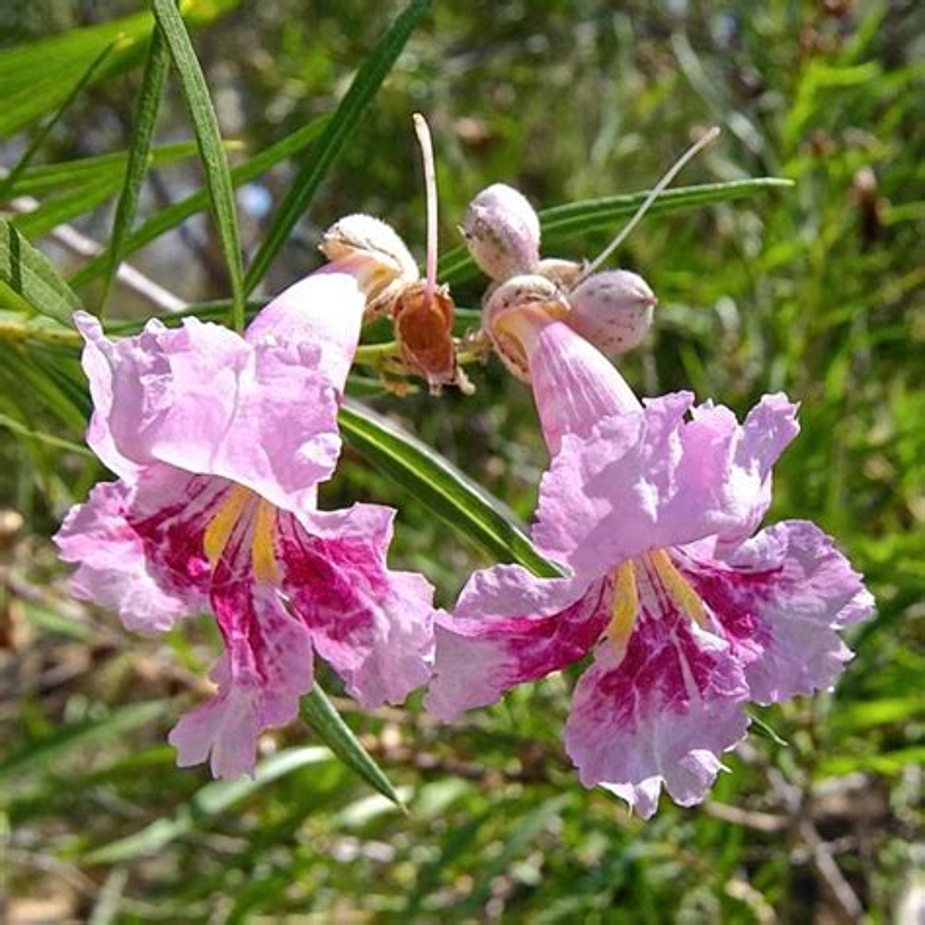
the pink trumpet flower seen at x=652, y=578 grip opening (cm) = 4
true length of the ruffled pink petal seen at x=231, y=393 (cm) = 2
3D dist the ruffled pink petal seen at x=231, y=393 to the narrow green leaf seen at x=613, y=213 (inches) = 2
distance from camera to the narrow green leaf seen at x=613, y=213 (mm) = 217
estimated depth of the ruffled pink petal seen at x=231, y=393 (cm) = 18
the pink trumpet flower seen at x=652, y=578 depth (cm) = 20
